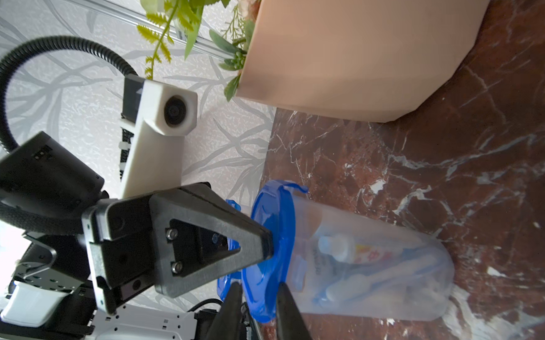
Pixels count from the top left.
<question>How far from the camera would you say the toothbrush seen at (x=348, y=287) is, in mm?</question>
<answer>about 135mm</answer>
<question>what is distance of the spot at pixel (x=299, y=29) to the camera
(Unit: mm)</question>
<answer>about 151mm</answer>
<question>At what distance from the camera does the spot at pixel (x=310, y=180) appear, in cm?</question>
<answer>about 41.9cm</answer>
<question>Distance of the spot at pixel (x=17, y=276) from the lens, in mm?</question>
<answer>about 185mm</answer>
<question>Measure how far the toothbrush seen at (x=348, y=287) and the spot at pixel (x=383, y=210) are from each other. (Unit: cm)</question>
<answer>about 13.4cm</answer>
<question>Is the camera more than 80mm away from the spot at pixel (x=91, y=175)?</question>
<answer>yes</answer>
